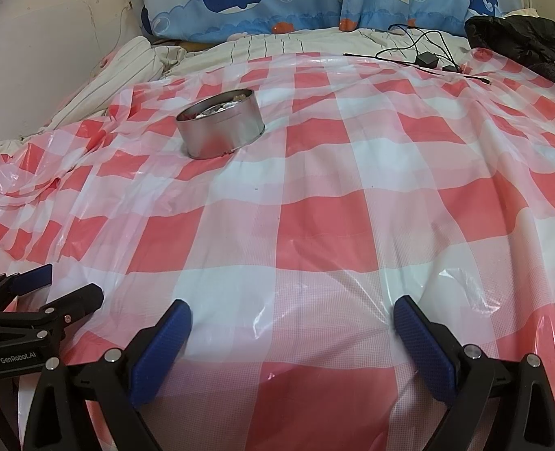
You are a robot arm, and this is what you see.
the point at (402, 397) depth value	3 inches
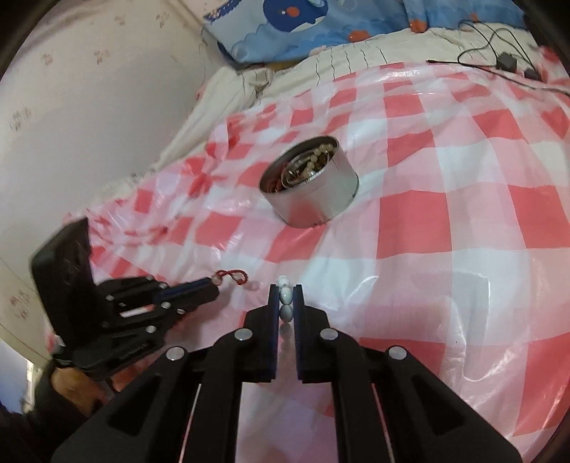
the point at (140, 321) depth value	5 inches
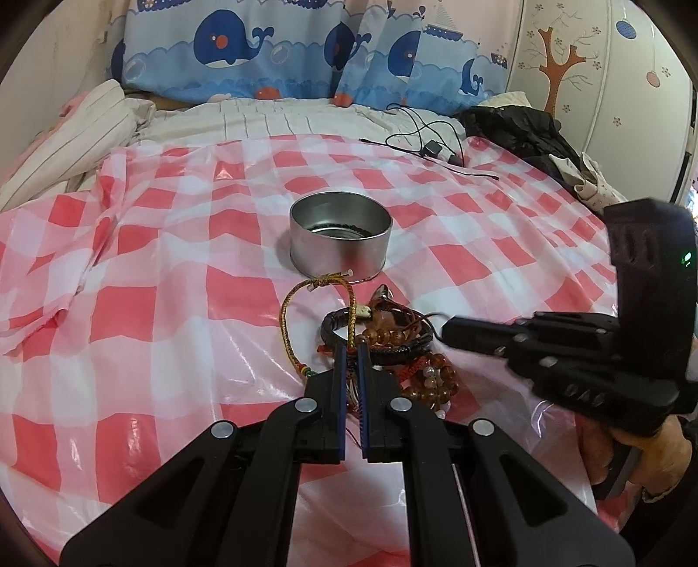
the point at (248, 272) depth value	8 inches
